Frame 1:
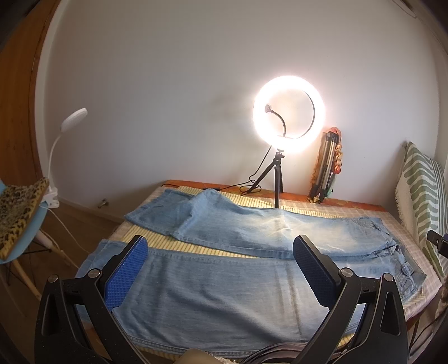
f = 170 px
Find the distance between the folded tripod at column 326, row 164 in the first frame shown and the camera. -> 0.566 m
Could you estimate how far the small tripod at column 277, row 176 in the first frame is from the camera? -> 0.579 m
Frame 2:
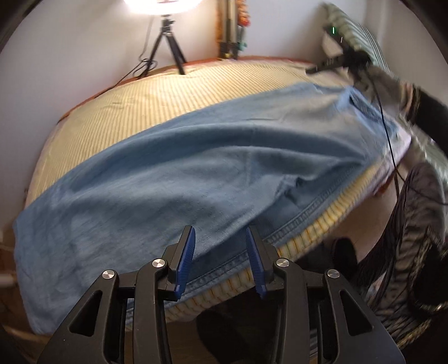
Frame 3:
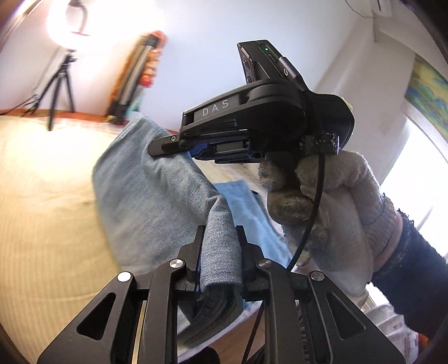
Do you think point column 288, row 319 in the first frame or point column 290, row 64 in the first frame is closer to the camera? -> Point column 288, row 319 in the first frame
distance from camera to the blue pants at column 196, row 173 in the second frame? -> 0.186 m
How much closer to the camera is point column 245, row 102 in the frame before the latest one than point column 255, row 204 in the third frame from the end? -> 0.324 m
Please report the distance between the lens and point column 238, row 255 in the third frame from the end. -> 0.374 m
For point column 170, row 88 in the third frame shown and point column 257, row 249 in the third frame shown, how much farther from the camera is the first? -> 0.450 m
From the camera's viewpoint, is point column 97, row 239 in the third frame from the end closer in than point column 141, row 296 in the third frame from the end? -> No
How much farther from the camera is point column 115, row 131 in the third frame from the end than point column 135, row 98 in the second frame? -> 0.310 m
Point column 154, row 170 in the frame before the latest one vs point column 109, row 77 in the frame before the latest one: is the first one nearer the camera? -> Yes
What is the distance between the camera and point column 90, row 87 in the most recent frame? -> 0.338 m
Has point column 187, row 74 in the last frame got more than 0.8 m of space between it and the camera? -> No
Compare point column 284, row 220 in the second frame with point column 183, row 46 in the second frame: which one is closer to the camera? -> Point column 284, row 220 in the second frame
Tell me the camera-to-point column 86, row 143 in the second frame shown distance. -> 0.249 m
